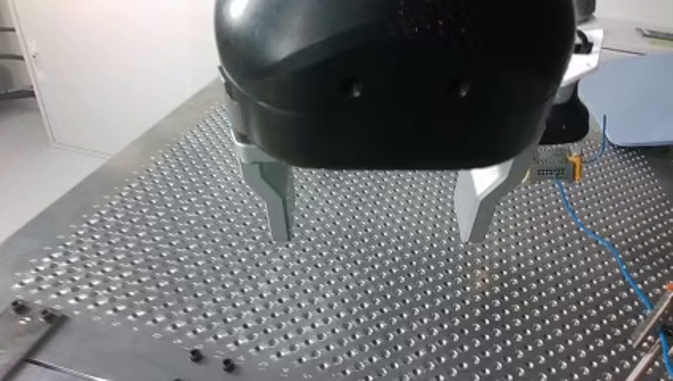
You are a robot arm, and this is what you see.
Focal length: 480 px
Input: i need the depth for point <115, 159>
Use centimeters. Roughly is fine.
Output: 65
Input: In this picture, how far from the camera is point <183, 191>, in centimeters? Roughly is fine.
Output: 61
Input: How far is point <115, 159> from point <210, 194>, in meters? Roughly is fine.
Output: 0.15
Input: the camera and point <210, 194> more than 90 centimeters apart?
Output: no
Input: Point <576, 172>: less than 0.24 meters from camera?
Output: no
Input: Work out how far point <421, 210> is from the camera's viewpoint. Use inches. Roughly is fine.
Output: 25
